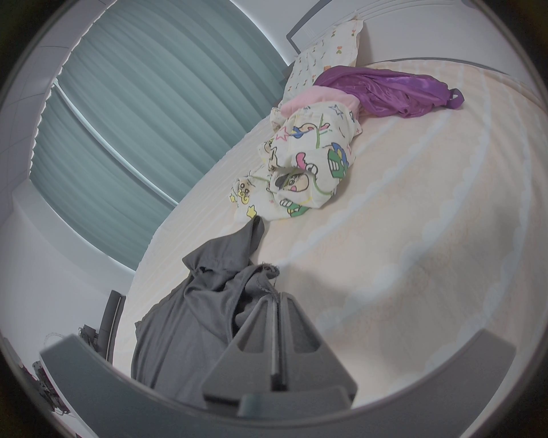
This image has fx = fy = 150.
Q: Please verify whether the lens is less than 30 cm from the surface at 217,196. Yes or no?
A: no
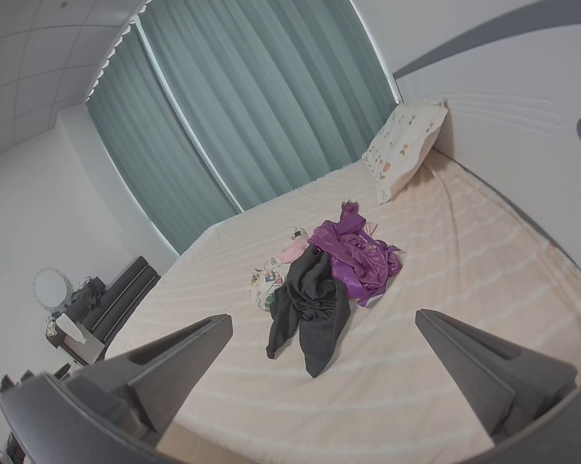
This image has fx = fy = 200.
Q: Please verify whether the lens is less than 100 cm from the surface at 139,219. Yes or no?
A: no
